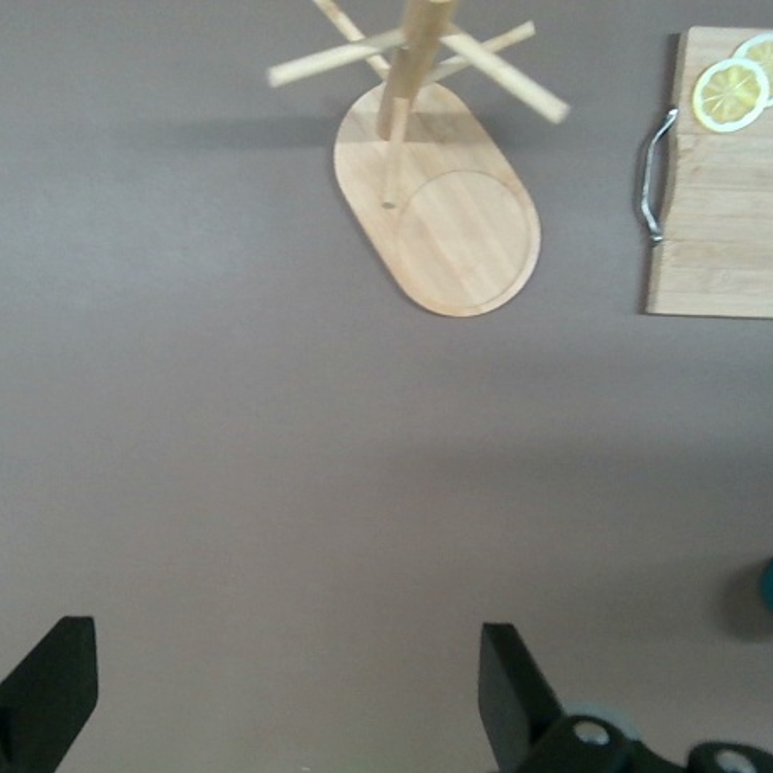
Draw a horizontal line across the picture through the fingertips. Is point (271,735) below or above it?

below

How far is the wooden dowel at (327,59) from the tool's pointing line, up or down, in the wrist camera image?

up by 22.7 centimeters

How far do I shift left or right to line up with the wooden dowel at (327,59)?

right by 0.9 centimeters

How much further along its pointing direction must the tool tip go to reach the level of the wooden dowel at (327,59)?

18.9 centimeters

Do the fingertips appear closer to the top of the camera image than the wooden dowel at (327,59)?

no

